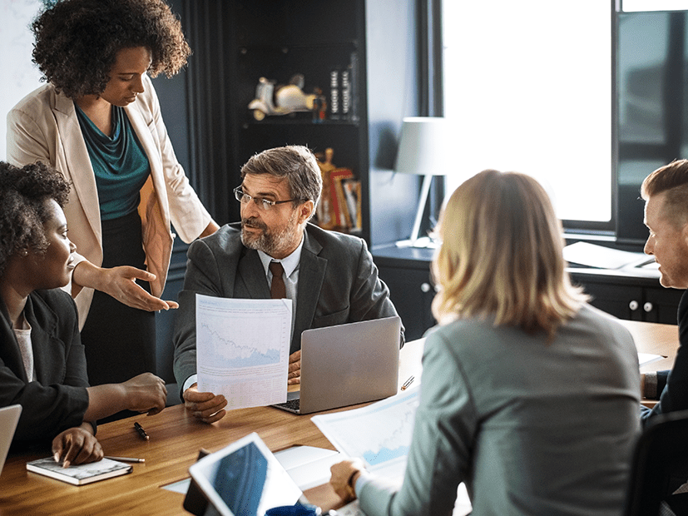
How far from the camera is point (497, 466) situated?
1226 millimetres

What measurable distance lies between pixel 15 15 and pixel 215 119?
3.93 feet

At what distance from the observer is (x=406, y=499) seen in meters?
1.30

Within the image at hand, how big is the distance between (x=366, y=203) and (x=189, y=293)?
82.1 inches

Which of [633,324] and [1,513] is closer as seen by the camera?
[1,513]

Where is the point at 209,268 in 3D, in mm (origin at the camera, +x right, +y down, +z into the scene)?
(-365, 28, 2431)

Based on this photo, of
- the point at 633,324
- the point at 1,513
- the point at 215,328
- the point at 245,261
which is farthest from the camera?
the point at 633,324

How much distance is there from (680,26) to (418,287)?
1575mm

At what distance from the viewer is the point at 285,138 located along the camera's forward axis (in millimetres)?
4739

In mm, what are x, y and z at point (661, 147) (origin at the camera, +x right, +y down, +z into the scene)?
(1330, -461, 3712)

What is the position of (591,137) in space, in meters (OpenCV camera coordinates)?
(1.18, -0.57, 4.23)

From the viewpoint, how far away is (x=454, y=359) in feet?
4.06

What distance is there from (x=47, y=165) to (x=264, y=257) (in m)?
0.63

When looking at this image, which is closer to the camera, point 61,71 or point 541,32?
point 61,71

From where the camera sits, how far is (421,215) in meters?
4.48

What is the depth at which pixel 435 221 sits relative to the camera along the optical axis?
4.74m

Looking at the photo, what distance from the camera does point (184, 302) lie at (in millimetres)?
2360

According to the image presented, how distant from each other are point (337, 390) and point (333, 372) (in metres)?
0.05

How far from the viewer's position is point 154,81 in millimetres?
4375

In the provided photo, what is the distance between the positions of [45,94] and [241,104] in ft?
6.63

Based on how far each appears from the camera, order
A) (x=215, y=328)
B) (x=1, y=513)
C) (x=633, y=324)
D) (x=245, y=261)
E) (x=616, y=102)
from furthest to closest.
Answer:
(x=616, y=102) > (x=633, y=324) > (x=245, y=261) > (x=215, y=328) > (x=1, y=513)

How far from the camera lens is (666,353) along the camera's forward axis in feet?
8.25

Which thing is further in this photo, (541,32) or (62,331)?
(541,32)
